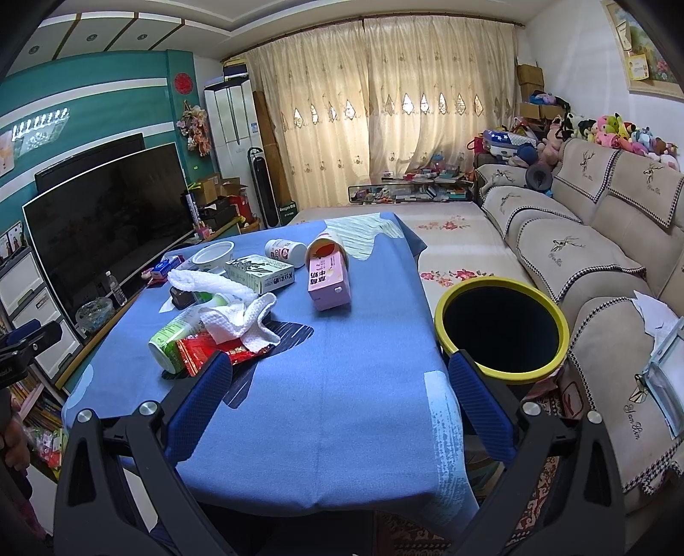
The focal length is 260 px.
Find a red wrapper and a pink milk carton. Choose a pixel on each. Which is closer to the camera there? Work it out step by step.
Red wrapper: at (196, 348), depth ~ 26.6 cm
Pink milk carton: at (328, 279), depth ~ 35.1 cm
Comparison: 26.6 < 35.1
Closer to the camera: red wrapper
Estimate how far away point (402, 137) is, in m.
2.57
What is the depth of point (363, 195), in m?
2.74
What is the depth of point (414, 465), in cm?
17.5
